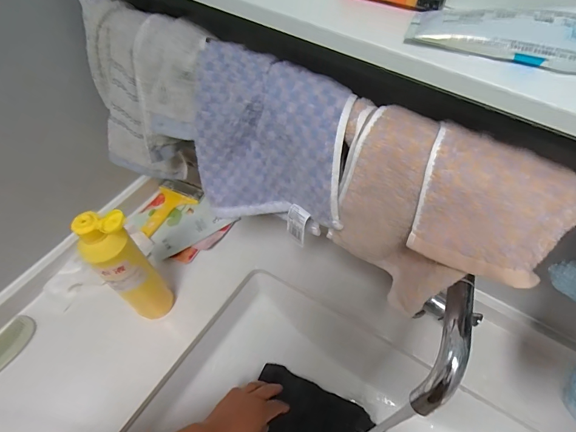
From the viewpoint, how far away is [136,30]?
0.374 metres

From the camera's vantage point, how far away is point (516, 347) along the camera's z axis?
0.495 metres

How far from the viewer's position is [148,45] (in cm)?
38.0

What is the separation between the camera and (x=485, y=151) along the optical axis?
25.5 cm

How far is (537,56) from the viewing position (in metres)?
0.217

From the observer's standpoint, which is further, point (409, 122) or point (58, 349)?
point (58, 349)

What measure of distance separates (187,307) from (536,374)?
1.771 feet

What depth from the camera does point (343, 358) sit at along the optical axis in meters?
0.628

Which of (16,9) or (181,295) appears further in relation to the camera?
(181,295)

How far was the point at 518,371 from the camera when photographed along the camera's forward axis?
0.488m

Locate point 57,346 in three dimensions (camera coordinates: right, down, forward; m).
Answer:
(-0.352, 0.200, 0.552)

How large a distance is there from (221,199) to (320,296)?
305 mm

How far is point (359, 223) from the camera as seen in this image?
14.09 inches

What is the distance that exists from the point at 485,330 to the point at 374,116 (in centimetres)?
39.3

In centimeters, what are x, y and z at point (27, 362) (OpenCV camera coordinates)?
(-38.1, 21.5, 53.2)

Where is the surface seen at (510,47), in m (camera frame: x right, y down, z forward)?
(0.144, -0.109, 0.220)

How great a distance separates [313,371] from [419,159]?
489mm

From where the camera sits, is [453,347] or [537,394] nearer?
[453,347]

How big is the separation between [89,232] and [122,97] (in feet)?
0.584

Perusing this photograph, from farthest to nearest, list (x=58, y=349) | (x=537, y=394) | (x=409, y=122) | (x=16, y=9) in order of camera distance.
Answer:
(x=58, y=349) > (x=537, y=394) > (x=16, y=9) > (x=409, y=122)

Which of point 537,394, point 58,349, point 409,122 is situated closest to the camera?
point 409,122

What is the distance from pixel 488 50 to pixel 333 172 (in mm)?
148

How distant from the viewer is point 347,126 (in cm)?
30.1
